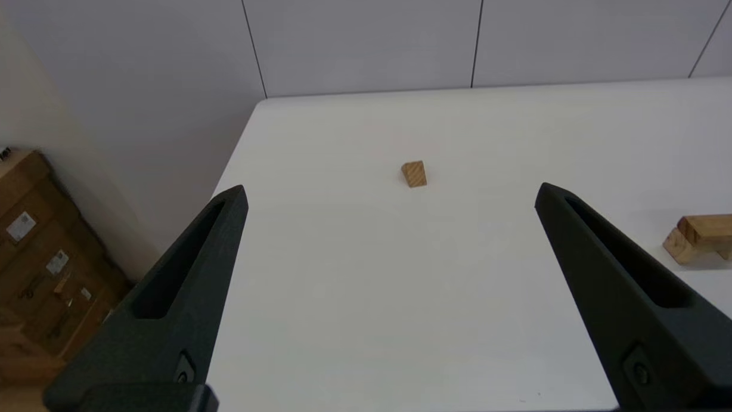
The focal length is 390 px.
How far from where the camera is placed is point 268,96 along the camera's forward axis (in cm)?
77.0

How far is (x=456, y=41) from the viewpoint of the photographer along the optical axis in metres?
0.69

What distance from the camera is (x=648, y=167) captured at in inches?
20.90

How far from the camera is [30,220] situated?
0.94 metres

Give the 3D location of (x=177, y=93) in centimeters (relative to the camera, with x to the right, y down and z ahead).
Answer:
(-37.9, -22.6, 77.6)

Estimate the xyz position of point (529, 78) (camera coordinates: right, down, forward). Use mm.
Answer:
(310, -242, 727)

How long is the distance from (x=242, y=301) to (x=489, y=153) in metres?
0.40

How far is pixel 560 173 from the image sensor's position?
20.94 inches

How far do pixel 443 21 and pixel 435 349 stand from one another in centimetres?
55.5

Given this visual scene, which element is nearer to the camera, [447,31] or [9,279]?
[447,31]

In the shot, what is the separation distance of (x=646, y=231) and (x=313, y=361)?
0.41m

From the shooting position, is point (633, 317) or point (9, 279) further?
point (9, 279)

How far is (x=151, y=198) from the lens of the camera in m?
0.98

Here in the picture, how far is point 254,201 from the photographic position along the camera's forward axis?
0.52 m

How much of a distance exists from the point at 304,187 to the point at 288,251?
0.12 metres

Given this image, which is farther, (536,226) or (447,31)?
(447,31)

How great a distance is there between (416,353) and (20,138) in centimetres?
108.6

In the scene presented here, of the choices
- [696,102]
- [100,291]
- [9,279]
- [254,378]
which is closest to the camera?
[254,378]

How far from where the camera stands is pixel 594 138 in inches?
23.34

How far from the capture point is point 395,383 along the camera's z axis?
330mm

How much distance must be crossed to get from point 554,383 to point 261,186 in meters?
0.42

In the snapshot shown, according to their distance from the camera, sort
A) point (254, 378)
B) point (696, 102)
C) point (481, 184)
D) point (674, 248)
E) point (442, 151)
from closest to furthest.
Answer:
point (254, 378) → point (674, 248) → point (481, 184) → point (442, 151) → point (696, 102)

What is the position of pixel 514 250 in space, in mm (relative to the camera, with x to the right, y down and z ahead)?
(169, 50, 434)
